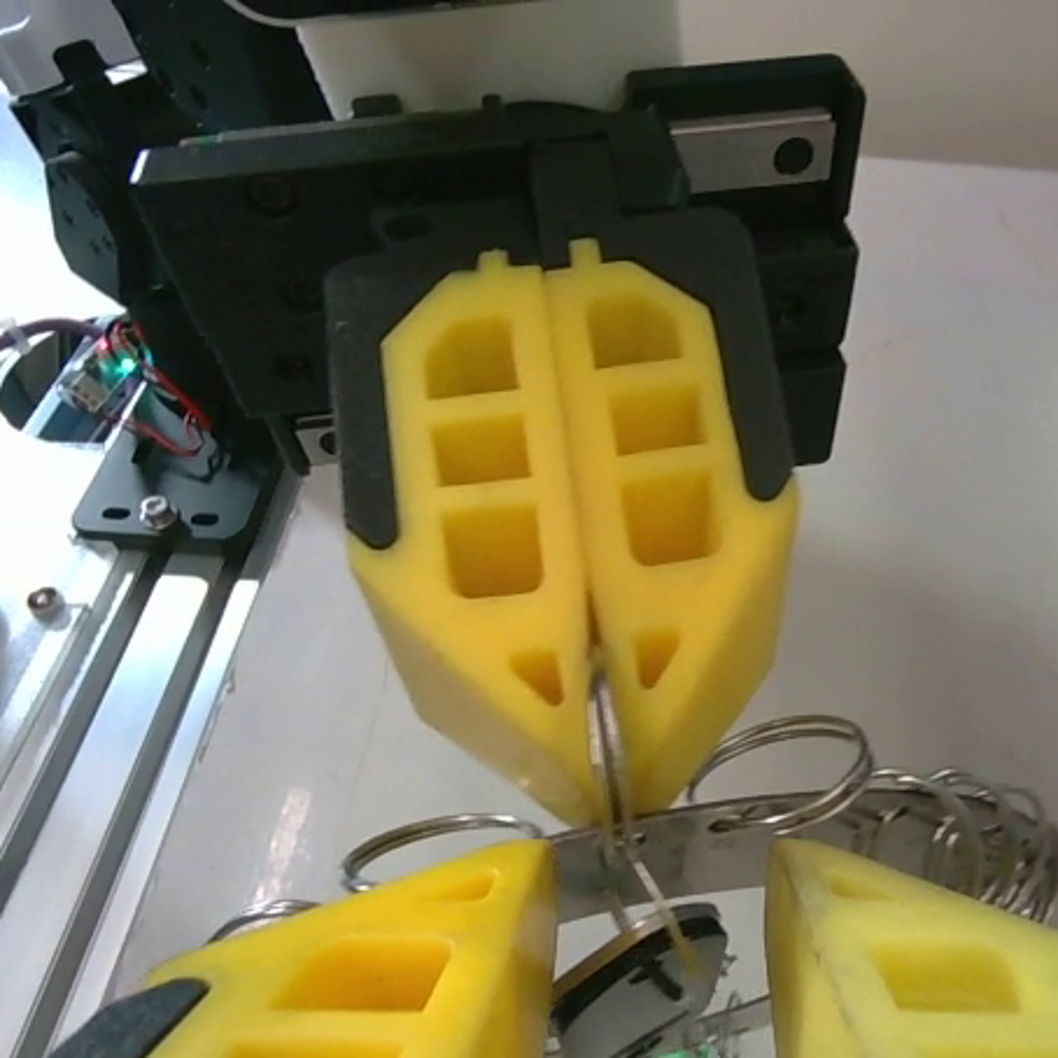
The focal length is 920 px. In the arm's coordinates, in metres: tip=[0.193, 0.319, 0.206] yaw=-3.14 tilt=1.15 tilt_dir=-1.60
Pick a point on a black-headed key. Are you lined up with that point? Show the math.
Black-headed key: pixel (637, 989)
Spot straight below the gripper: (657, 913)
Gap right in the image: about -0.001 m
Gap up in the image: about -0.006 m
Image right, in the arm's axes = (cos(yaw), sin(yaw)) = (cos(-3.14), sin(-3.14)) = (-1.000, -0.002)
Image up, in the arm's axes = (-sin(yaw), cos(yaw)) = (0.002, -1.000)
Move = gap right * image right + gap up * image up = -0.001 * (-1.000, -0.002) + (-0.006) * (0.002, -1.000) = (0.001, 0.006) m
Target = tip + move = (0.193, 0.319) + (0.001, 0.006) = (0.194, 0.325) m
Length of the move = sqrt(0.001^2 + 0.006^2) = 0.006 m
Lined up (within 0.02 m)? 0.006 < 0.02, so yes
